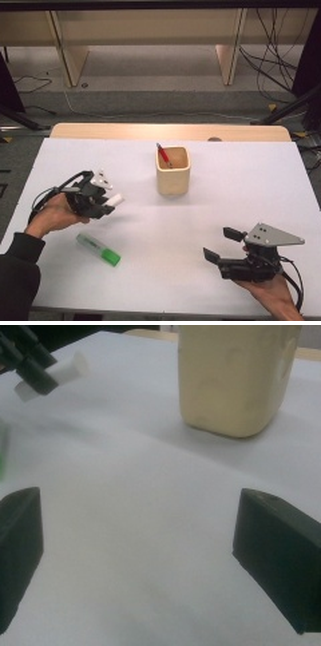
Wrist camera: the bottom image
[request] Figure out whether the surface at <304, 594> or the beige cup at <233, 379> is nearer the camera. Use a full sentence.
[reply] Weighing the beige cup at <233, 379> against the surface at <304, 594> for camera distance, the nearer is the surface at <304, 594>.
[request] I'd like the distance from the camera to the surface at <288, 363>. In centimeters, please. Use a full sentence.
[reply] In this image, the depth of the surface at <288, 363> is roughly 27.2 centimeters.
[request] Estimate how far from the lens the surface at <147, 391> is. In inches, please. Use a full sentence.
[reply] Measured from the camera, the surface at <147, 391> is 15.1 inches away.
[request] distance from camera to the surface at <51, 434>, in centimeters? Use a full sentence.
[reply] From the viewpoint of this photo, the surface at <51, 434> is 32.4 centimeters away.
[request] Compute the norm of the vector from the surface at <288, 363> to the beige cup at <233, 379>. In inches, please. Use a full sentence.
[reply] The segment joining the surface at <288, 363> and the beige cup at <233, 379> has a length of 2.3 inches.
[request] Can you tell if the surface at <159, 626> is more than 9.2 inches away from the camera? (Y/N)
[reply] N
